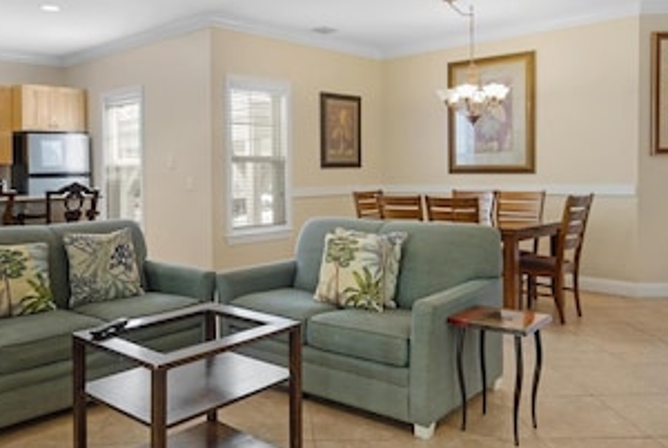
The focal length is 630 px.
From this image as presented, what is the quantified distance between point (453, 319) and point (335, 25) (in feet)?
13.5

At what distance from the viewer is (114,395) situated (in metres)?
2.30

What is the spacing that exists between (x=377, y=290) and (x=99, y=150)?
4782 mm

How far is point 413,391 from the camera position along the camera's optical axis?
2.87 metres

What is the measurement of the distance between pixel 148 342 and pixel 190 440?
76cm

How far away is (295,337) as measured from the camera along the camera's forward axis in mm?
2481

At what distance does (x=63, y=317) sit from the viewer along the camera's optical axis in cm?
309

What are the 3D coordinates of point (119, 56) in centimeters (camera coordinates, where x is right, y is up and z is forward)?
(-234, 181, 651)

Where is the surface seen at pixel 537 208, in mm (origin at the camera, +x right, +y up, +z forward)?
(1846, 163, 6056)

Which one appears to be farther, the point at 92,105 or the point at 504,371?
the point at 92,105

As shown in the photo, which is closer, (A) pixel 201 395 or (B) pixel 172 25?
(A) pixel 201 395

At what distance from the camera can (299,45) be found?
6.44 metres

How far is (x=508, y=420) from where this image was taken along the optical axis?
3139 mm

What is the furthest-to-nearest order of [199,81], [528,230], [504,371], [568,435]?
[199,81], [528,230], [504,371], [568,435]

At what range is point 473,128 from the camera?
269 inches

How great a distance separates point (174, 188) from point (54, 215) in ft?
3.97

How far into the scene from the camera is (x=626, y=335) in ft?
15.3

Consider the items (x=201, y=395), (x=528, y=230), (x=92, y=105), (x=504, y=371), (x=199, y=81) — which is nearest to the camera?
(x=201, y=395)

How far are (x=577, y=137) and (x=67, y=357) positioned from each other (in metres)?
5.05

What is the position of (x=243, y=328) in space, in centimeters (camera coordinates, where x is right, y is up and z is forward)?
(-41, -45, 276)

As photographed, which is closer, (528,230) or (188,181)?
(528,230)

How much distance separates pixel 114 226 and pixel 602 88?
4.58 meters

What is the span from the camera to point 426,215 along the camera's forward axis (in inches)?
199
